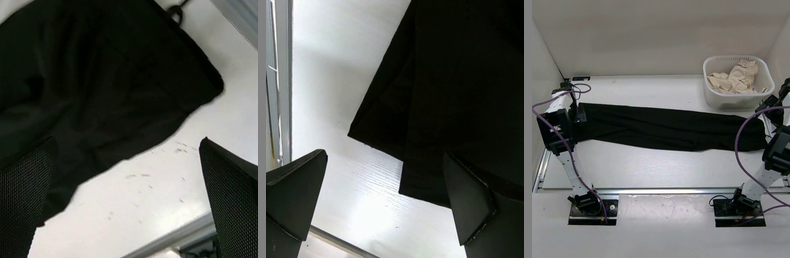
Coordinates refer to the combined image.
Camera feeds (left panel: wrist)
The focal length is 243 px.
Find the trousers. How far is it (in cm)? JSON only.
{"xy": [94, 74], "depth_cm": 23.9}
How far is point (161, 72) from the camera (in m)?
0.234
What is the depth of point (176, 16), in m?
0.225
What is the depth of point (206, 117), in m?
0.287
